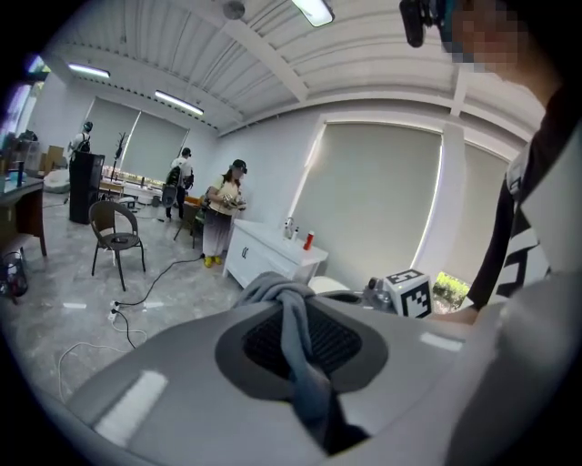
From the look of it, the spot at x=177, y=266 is 1.36 m from the camera.
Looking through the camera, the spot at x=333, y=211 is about 1.54 m away.
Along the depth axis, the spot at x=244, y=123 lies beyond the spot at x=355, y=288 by 1.35 m.
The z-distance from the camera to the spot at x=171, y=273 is 1.20 m.
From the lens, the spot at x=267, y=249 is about 1.18 m away.
